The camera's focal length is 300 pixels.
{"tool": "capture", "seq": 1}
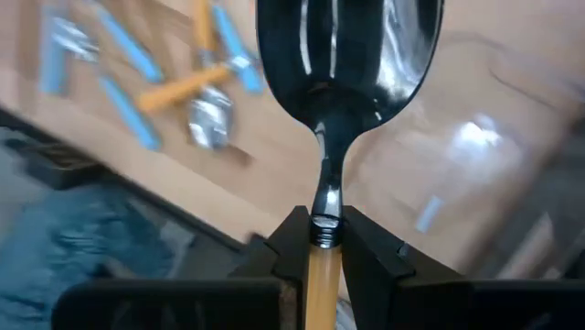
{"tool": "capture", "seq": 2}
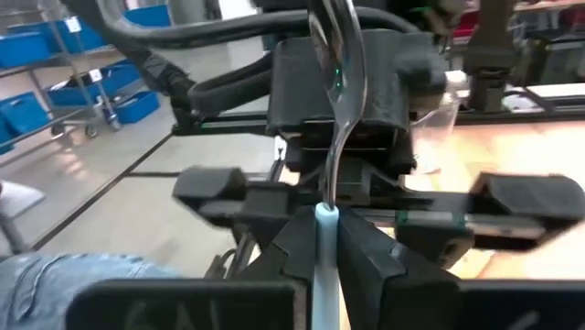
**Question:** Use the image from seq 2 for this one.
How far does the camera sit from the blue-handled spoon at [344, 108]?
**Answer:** Maybe 9.2 centimetres.

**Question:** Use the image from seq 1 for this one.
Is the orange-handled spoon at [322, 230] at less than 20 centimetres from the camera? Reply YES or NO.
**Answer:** YES

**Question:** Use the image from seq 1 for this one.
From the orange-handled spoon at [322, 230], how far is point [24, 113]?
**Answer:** That's roughly 40.2 centimetres.

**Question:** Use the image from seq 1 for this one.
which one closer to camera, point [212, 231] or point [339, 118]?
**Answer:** Point [339, 118], it seems.

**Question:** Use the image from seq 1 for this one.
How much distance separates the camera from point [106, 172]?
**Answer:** About 33.2 centimetres from the camera.

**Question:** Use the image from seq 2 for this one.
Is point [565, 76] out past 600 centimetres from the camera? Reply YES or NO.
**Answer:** NO

